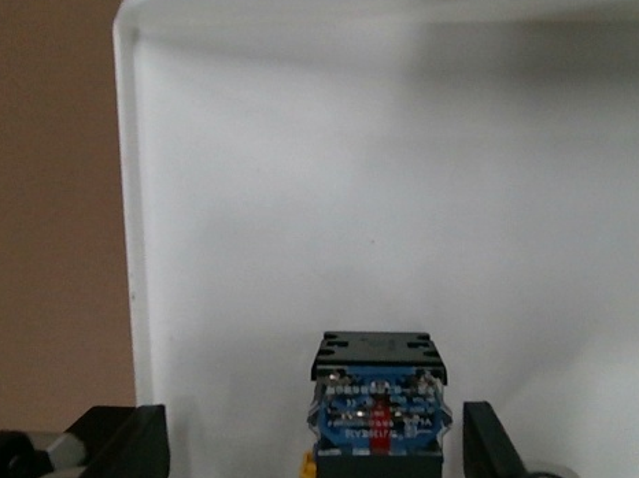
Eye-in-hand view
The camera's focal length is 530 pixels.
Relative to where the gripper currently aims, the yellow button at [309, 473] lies 1 mm left and 12 mm down.
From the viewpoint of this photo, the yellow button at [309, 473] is 154 mm away.
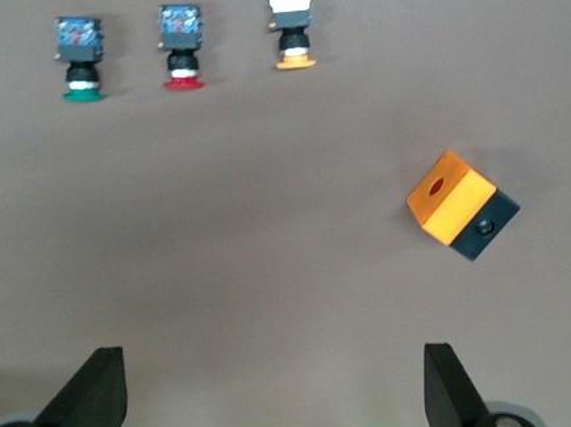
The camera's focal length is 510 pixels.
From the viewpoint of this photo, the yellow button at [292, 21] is 471 mm away.
